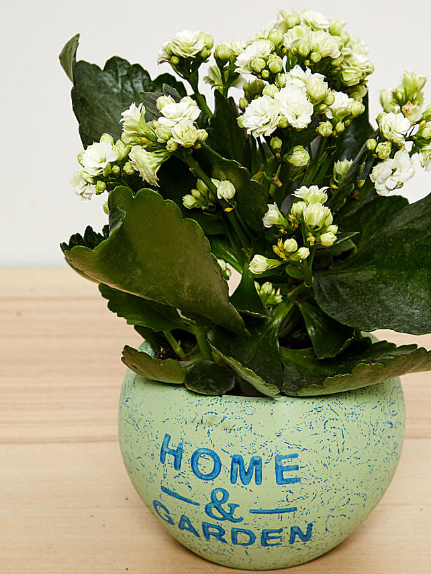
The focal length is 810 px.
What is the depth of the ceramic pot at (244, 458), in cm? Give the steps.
Endpoints: (118, 443), (402, 443)
Real size ≈ 17.5 cm
Apparent size = 402 − 118 = 284 px
Depth = focal length × real size / apparent size = 810 × 17.5 / 284 = 49.9 cm
